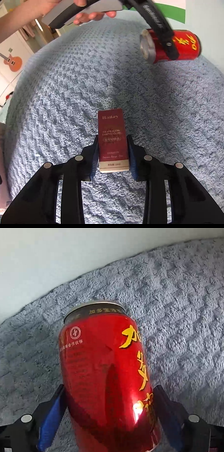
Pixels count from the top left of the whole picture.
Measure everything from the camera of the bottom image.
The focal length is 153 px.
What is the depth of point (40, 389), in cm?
14.2
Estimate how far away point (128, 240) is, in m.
0.176
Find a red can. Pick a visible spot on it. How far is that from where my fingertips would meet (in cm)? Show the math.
Where the fingertips would meet: at (110, 391), depth ≈ 13.1 cm
Red can: at (107, 380), depth ≈ 8.2 cm
Ahead = object depth − fingertip depth = 8.2 − 13.1 = -4.9 cm
Right of the fingertips ≈ -0.1 cm
Down from the fingertips ≈ -1.9 cm
Distance = √(ahead² + right² + down²) = √((-4.9)² + (-0.1)² + (-1.9)²) = 5.3 cm
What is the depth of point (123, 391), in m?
0.082
